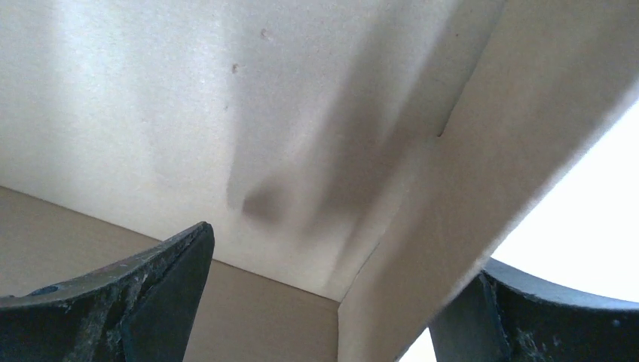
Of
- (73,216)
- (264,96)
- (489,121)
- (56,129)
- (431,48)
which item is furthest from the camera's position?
(73,216)

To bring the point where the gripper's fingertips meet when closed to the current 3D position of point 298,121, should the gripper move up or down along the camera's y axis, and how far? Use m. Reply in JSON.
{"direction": "up", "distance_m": 0.048}

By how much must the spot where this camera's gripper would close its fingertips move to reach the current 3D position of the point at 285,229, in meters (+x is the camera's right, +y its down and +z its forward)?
(-0.015, 0.005, 0.030)

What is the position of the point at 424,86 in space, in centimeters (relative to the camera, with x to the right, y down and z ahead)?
(4.1, -3.8, 12.7)

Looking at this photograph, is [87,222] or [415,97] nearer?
[415,97]

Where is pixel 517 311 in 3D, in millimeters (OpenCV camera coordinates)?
(43, 28, 71)

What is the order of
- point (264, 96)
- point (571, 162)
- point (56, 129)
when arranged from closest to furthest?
point (571, 162), point (264, 96), point (56, 129)

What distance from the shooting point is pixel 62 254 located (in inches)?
6.97

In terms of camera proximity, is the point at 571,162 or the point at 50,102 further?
the point at 50,102

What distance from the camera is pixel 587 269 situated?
0.555 ft

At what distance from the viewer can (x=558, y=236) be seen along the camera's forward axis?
161 millimetres

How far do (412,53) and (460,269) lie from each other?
0.259 feet

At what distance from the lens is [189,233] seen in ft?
0.41

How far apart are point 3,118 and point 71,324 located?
165mm

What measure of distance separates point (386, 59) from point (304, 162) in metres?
0.06

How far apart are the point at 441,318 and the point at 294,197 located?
87mm

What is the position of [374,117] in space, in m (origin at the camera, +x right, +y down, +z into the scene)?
(0.023, -0.028, 0.137)

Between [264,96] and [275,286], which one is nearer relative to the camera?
[264,96]

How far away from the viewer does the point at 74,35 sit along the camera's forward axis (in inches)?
5.40

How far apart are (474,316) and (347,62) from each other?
97 mm

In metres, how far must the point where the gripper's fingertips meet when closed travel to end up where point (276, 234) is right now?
0.04

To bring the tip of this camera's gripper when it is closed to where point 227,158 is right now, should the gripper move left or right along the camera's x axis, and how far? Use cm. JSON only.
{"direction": "left", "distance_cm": 4.1}

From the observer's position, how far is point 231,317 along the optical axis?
179mm

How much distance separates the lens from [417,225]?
0.425ft

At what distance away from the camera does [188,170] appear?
167mm

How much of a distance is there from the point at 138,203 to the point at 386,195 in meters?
0.14

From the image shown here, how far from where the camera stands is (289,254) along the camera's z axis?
0.621 feet
